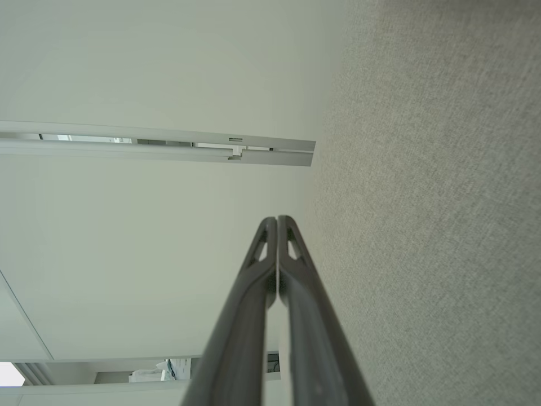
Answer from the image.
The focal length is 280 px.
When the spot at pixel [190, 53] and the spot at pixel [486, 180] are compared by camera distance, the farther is the spot at pixel [190, 53].
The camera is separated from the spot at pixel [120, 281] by thirty-nine inches.
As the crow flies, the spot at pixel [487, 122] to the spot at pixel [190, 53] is twenty-five inches.
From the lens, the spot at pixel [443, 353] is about seven inches away.
